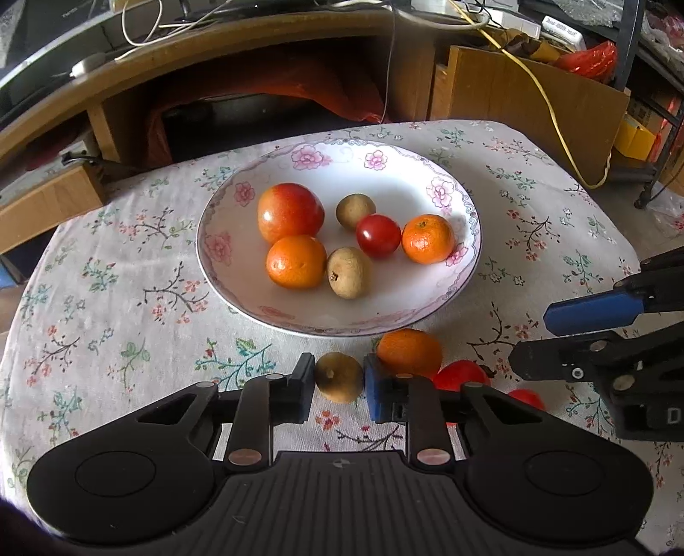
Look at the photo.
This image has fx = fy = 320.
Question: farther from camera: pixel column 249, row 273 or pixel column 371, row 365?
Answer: Pixel column 249, row 273.

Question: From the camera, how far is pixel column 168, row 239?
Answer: 234 millimeters.

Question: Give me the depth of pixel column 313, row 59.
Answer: 377 millimeters.

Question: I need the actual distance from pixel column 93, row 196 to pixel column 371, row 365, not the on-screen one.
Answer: 330 millimeters.

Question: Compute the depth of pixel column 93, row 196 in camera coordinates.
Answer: 255 millimeters.

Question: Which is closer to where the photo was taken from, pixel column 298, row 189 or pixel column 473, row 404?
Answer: Pixel column 473, row 404.

